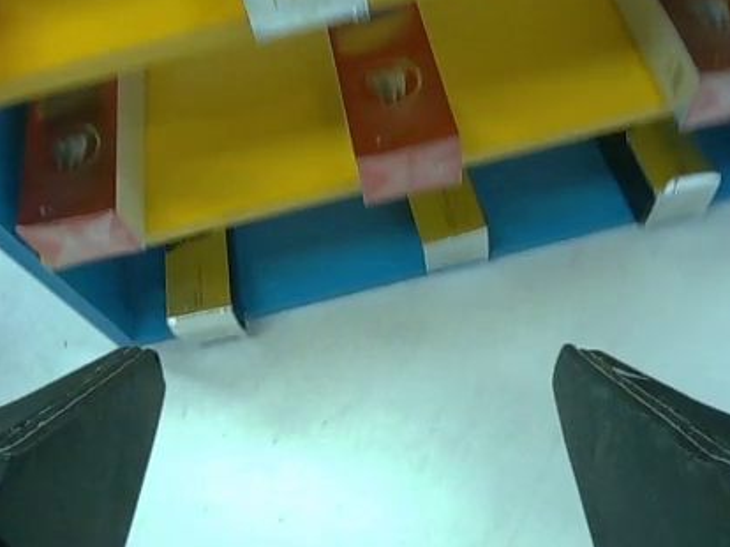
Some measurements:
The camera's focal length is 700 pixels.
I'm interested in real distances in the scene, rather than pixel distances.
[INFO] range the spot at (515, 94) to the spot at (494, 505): 0.255 m.
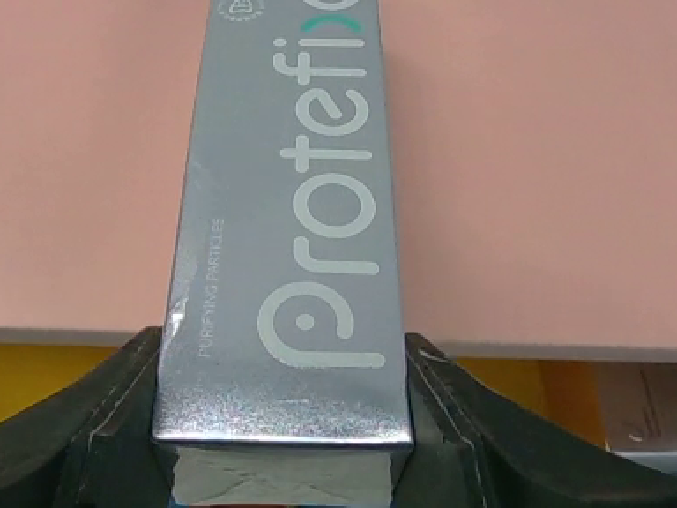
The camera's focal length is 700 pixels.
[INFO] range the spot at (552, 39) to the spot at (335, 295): 0.195 m.
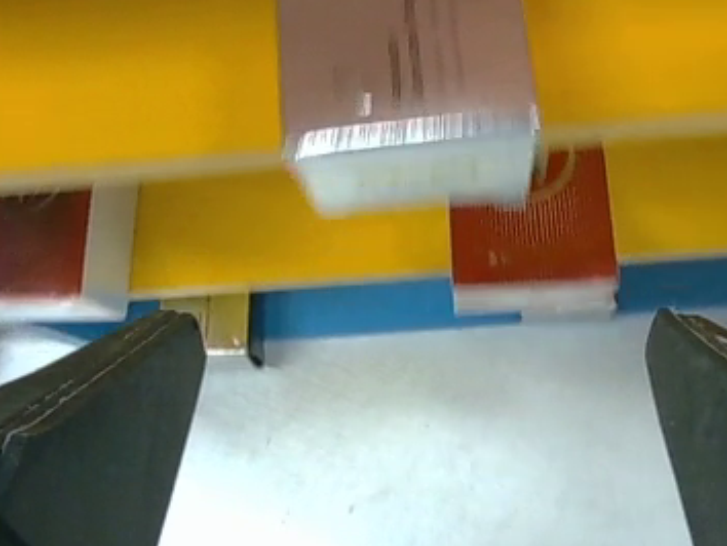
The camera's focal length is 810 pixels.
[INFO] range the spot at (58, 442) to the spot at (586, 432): 0.365 m.
